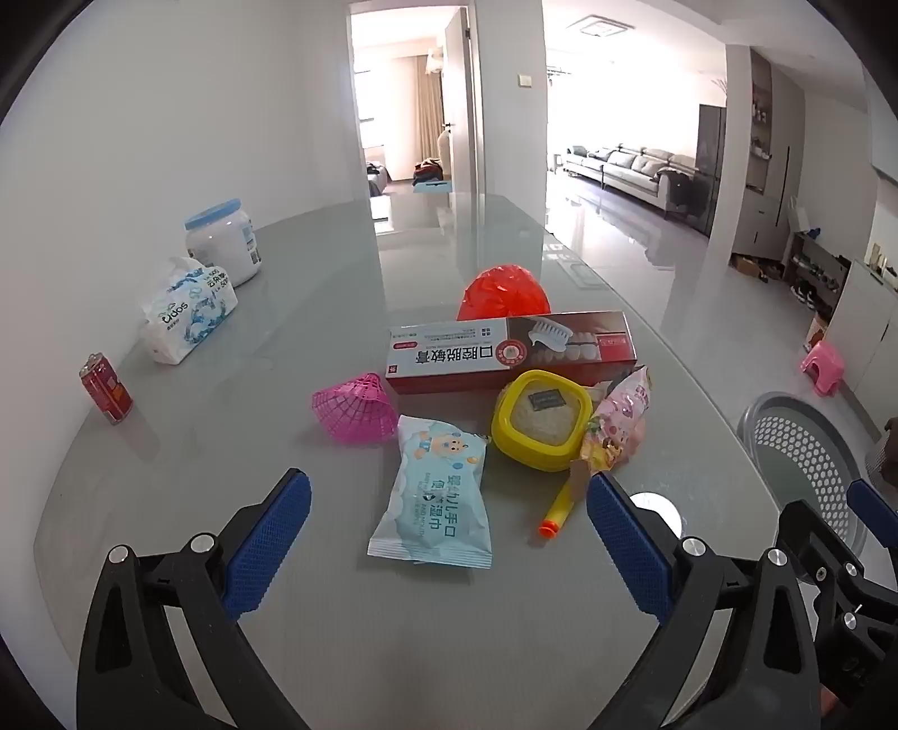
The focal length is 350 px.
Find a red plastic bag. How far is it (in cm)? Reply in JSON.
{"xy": [504, 295], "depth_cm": 32.4}
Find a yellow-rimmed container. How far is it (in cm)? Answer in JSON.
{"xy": [542, 419], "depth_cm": 23.3}
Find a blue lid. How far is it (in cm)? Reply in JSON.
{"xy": [213, 214], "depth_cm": 47.1}
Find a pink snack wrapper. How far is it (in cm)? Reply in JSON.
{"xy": [618, 419], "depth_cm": 21.7}
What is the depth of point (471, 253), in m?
0.573
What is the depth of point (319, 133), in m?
1.605
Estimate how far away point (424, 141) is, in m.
4.796
